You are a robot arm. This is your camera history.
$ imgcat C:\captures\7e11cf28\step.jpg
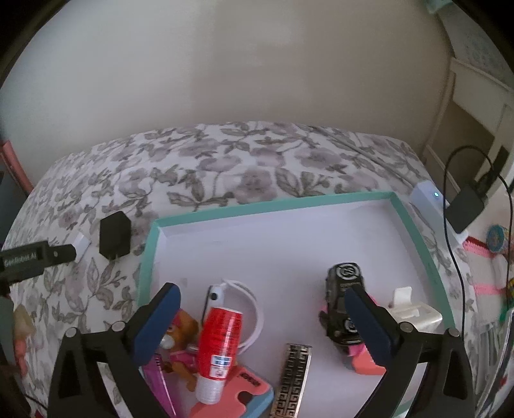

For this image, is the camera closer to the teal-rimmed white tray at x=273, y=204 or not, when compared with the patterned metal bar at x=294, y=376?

No.

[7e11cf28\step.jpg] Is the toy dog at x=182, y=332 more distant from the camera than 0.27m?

No.

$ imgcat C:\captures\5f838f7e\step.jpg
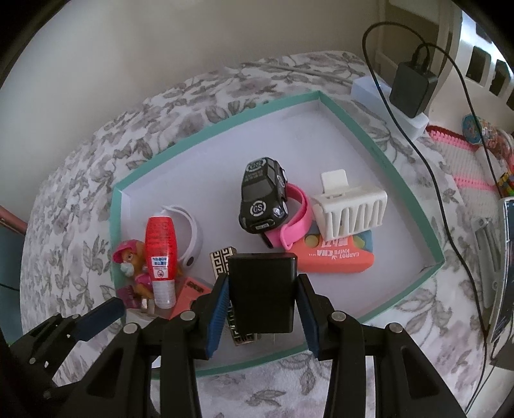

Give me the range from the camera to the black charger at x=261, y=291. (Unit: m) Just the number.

0.103

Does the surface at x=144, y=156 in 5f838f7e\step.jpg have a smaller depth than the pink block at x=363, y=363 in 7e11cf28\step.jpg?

No.

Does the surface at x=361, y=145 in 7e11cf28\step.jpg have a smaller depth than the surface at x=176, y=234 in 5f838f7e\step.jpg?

No.

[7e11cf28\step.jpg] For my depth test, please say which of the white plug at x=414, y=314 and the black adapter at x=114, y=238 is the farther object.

black adapter

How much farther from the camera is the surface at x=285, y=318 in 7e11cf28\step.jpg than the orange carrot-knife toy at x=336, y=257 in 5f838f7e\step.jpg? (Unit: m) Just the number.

0.024

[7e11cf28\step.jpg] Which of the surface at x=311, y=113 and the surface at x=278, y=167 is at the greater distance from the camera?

surface at x=311, y=113

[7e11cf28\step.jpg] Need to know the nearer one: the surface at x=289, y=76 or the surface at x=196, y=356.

surface at x=196, y=356

